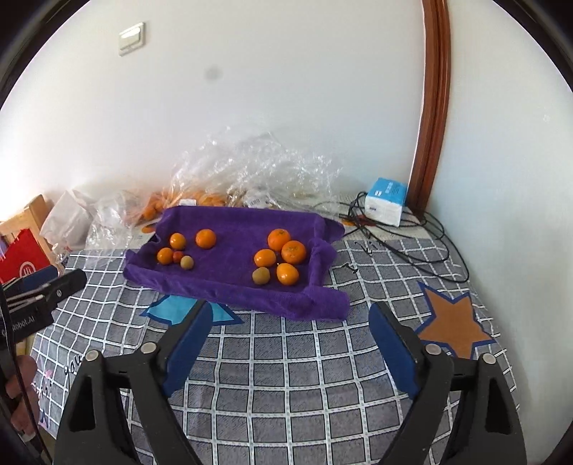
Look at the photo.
> How much distance separates the camera from the spot at pixel (253,223)?
45.9 cm
> From the camera, how far is the spot at pixel (241,69)?
39.5 cm
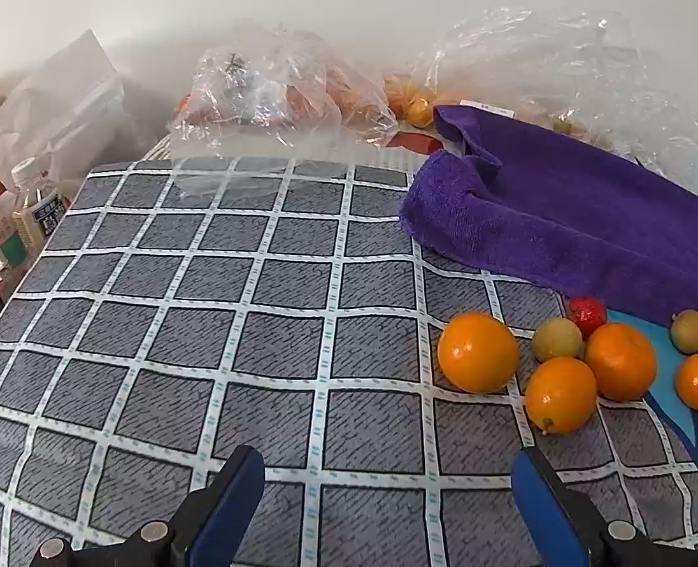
> How much distance separates the camera from the spot at pixel (611,272)?
18.9 cm
> From the camera, how far is the spot at pixel (321,371)?
16.0 cm
